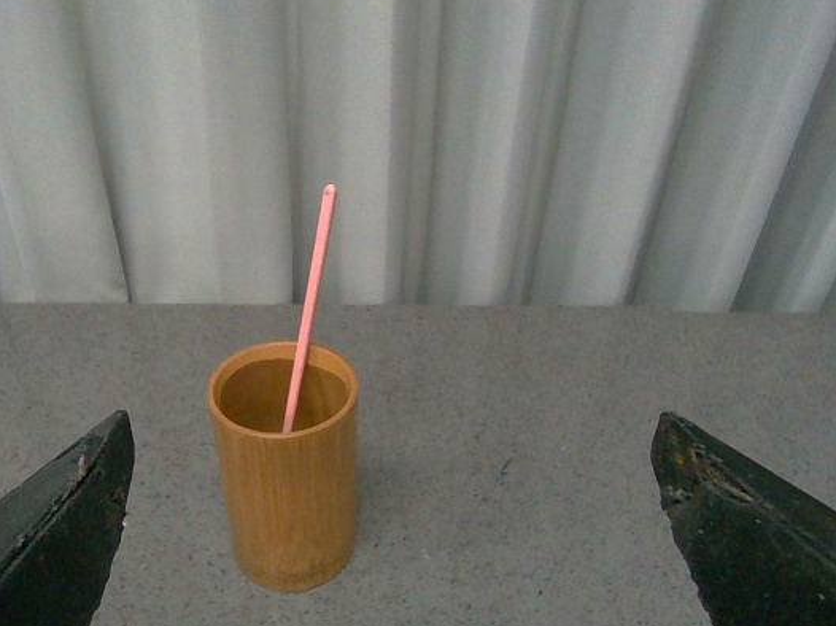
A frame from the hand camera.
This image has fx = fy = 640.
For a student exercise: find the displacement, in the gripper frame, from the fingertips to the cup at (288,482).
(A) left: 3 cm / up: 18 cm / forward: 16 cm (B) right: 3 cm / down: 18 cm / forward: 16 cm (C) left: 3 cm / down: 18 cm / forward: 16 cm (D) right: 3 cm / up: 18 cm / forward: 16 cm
C
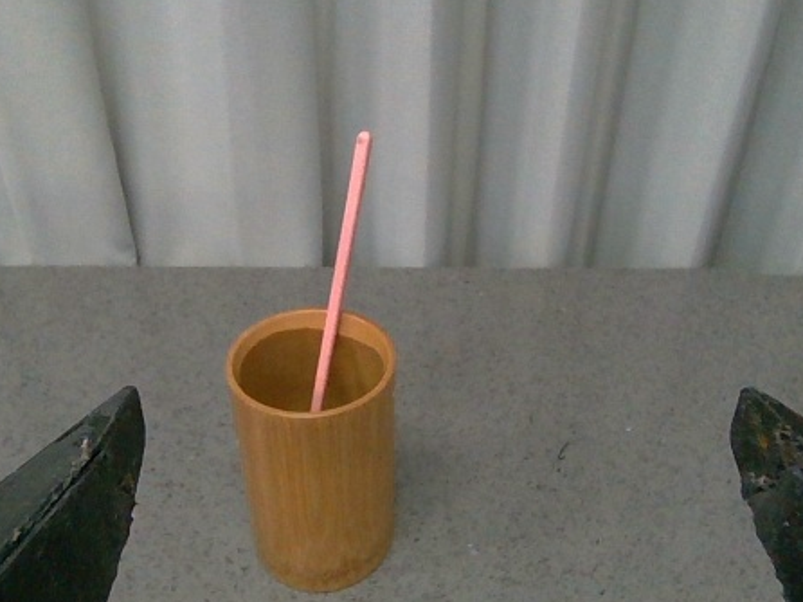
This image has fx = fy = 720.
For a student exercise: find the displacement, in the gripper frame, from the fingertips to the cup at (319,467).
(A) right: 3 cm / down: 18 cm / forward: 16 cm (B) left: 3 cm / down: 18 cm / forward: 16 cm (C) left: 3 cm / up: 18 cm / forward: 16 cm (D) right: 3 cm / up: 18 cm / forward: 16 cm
B
